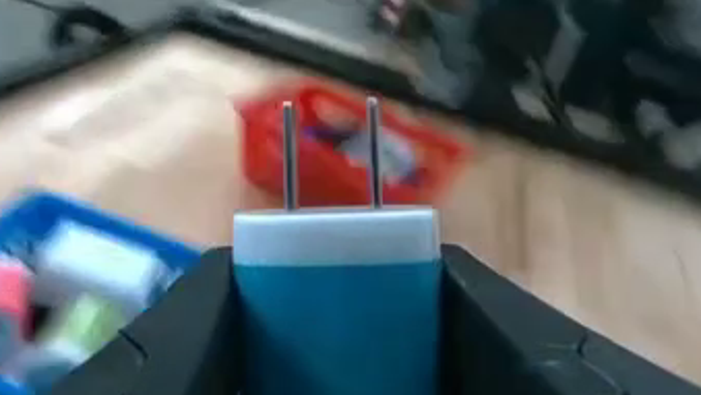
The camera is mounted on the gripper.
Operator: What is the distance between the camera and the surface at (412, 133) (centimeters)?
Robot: 53.6 cm
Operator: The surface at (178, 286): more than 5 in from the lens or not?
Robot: no
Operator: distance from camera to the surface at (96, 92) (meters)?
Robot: 0.560 m
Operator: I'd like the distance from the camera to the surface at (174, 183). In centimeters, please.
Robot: 46.8 cm
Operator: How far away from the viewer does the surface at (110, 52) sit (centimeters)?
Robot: 63.3 cm
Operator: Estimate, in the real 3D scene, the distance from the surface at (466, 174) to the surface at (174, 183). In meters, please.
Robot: 0.274 m
